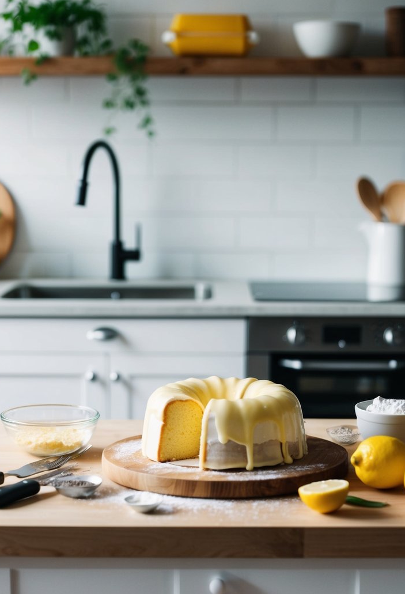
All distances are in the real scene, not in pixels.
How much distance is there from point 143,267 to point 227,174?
51 centimetres

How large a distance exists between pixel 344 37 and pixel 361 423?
198 centimetres

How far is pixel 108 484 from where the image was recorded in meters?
1.29

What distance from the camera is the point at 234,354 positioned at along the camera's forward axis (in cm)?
271

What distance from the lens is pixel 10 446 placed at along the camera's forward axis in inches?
58.1

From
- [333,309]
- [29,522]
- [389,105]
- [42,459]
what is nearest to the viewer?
[29,522]

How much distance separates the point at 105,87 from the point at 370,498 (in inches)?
94.6

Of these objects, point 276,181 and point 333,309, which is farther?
point 276,181

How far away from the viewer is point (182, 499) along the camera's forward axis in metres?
1.22

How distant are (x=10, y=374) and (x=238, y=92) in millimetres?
1436

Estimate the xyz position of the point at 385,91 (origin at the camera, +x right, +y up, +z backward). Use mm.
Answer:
(731, 818, -3239)

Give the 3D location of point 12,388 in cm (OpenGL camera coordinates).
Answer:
(-64, -31, -273)

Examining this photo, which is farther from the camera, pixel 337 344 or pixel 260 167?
pixel 260 167

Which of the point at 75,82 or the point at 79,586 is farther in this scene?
the point at 75,82

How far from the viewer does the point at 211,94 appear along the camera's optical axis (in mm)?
3253

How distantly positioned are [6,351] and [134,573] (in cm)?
168

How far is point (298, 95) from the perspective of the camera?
3249 millimetres

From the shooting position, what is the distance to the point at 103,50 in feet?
10.5

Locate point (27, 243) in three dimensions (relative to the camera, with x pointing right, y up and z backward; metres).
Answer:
(-0.73, 0.22, -3.37)

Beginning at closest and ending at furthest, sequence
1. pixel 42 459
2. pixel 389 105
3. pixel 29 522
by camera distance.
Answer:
pixel 29 522, pixel 42 459, pixel 389 105

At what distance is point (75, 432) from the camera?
4.61 feet

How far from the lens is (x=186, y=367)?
2717 mm

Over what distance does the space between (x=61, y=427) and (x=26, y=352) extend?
1.36m
